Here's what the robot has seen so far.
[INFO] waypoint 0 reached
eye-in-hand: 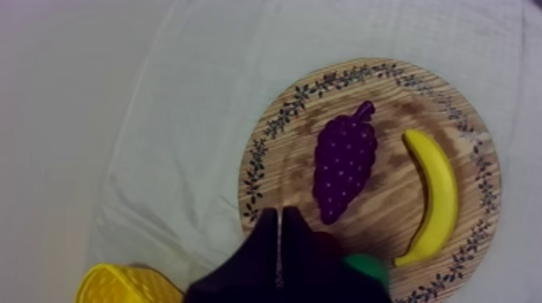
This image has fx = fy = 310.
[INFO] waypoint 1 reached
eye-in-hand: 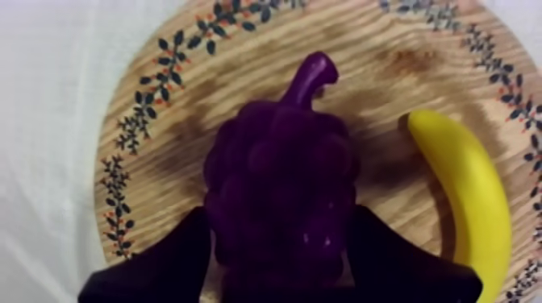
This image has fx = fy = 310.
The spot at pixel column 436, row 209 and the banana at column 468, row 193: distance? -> 1.5 inches
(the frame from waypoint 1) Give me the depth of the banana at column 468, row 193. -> 5.2 inches
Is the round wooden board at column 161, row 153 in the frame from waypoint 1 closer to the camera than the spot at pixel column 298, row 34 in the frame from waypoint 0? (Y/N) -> Y
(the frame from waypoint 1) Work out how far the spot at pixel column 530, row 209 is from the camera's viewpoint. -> 5.8 inches
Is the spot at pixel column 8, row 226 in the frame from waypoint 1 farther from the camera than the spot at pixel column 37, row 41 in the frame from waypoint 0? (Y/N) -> N
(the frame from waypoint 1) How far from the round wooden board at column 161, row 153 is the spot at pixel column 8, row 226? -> 8.9 inches
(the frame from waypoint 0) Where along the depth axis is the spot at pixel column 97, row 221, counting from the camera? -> 19.4 inches
